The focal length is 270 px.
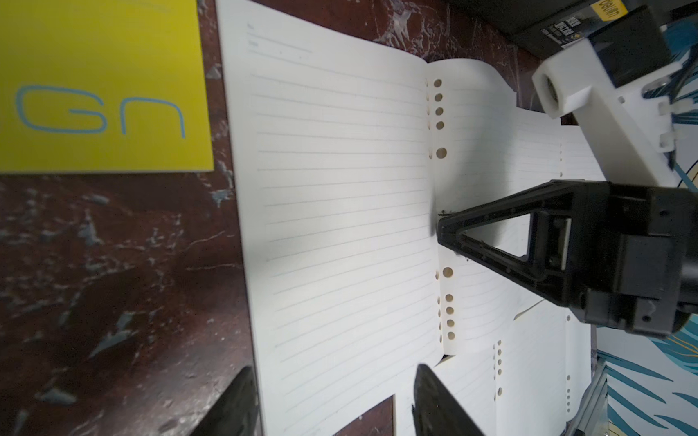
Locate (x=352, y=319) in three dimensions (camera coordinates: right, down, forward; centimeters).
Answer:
(0.2, 5.8, 16.5)

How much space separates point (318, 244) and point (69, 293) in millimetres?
100

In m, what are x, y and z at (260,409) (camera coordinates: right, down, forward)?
(-0.043, 0.086, 0.129)

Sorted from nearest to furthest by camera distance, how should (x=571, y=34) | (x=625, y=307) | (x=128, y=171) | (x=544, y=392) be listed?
(x=128, y=171) → (x=625, y=307) → (x=571, y=34) → (x=544, y=392)

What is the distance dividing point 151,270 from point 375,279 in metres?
0.12

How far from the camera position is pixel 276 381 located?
0.440ft

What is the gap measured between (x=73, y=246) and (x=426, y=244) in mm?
195

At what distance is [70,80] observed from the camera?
8.5 cm

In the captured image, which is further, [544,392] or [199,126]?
[544,392]

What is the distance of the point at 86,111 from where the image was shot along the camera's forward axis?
0.09m

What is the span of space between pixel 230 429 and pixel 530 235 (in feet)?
0.65

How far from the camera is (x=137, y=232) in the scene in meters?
0.10

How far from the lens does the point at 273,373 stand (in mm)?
133

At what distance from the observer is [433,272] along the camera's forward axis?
217 millimetres

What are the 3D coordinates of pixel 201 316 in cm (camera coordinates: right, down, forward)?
(-6.3, 3.9, 11.2)

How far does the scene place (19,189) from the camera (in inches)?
3.13

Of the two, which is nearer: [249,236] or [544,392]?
[249,236]

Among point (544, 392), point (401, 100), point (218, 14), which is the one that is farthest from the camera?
point (544, 392)

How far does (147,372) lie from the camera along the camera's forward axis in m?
0.10

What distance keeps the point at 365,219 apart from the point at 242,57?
0.10 metres

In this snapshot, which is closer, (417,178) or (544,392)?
(417,178)

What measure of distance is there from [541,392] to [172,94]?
482 millimetres

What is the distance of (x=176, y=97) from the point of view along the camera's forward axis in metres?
0.10
